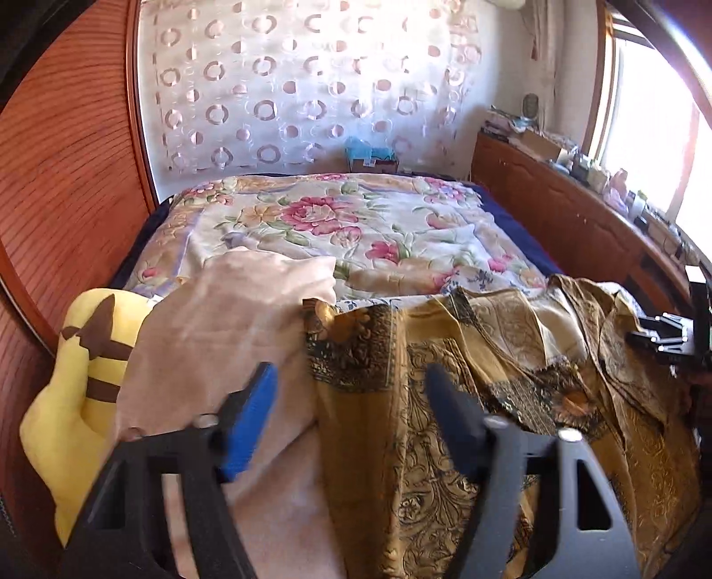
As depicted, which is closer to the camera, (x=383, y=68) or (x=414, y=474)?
(x=414, y=474)

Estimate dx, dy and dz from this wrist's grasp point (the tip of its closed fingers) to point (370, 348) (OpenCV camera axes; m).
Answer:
(0.011, -0.011, 0.004)

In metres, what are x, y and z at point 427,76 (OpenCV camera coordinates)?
(0.503, -1.435, 1.279)

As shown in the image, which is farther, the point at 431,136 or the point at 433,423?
the point at 431,136

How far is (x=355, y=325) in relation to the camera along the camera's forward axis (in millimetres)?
143

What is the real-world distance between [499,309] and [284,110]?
1.710 meters

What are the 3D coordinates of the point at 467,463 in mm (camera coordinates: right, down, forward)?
(34, 46, 63)

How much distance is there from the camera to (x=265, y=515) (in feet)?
0.310

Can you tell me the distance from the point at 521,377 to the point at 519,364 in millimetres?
12

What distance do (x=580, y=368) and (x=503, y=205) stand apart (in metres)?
1.768

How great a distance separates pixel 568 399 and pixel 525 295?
125 mm

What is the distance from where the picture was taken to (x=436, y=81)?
1.301 m

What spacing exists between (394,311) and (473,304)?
12.1 centimetres

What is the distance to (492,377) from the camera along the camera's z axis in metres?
0.183

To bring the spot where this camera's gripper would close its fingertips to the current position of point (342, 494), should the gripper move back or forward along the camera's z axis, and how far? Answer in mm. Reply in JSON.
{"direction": "back", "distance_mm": 24}

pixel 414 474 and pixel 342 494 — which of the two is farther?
pixel 414 474

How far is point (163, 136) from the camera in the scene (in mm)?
1250

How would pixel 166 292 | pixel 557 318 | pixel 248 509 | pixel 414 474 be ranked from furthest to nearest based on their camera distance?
pixel 166 292 > pixel 557 318 > pixel 414 474 > pixel 248 509

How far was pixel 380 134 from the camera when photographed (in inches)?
61.79

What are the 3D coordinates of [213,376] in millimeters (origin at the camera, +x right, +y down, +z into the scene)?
(-73, 41, 131)

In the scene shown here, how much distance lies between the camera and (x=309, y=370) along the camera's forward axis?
138 mm

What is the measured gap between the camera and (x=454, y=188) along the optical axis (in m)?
1.155

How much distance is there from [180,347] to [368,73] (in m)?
1.824

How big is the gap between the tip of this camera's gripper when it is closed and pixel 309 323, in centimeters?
3.5

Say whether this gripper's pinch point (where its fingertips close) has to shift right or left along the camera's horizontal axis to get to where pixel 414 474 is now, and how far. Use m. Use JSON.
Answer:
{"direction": "right", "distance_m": 0.038}

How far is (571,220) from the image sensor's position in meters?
1.058

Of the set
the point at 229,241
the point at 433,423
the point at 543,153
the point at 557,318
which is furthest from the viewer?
the point at 543,153
